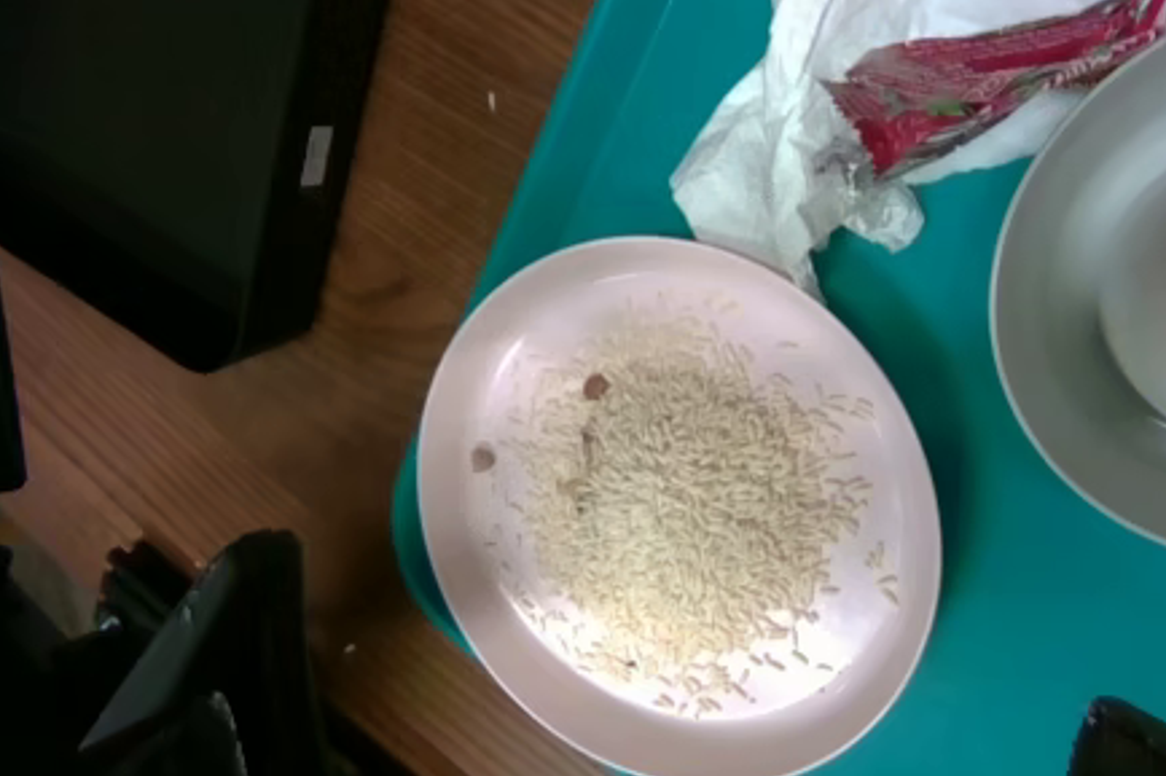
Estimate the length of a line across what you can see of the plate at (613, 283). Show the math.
Physical size: about 18.5 cm
Opposite edges: (476, 310), (879, 712)
Apparent size = sqrt((879 - 476)^2 + (712 - 310)^2) = 569 px
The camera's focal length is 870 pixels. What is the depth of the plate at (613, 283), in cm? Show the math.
Distance from the camera = focal length * physical size / apparent size = 870 * 18.5 / 569 = 28.3 cm
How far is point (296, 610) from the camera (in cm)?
16.5
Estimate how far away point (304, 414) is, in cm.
37.4
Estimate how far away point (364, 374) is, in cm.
35.5
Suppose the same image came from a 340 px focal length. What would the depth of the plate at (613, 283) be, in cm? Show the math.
Distance from the camera = focal length * physical size / apparent size = 340 * 18.5 / 569 = 11.1 cm
